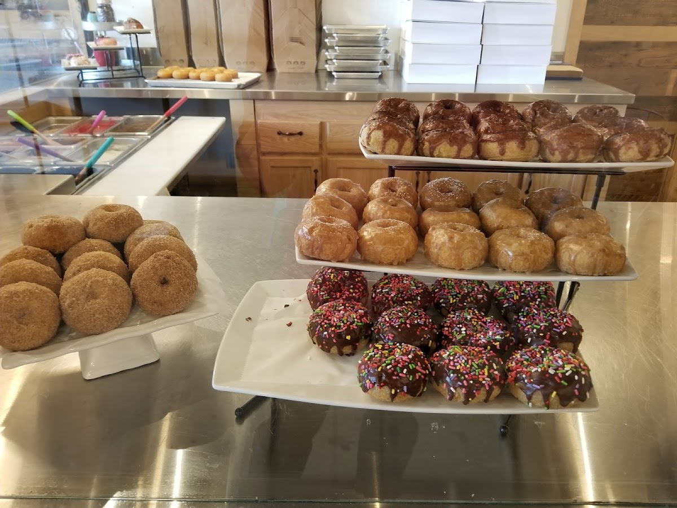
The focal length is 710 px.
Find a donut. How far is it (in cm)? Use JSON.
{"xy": [548, 377], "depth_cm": 76.3}
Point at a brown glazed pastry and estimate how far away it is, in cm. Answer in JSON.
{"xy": [571, 144], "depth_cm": 80.4}
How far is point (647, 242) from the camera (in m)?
1.246
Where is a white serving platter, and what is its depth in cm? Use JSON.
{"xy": [315, 369], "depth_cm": 84.0}
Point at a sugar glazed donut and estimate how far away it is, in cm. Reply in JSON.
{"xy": [325, 238], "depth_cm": 80.1}
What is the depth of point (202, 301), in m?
0.875
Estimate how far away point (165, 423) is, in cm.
83.1
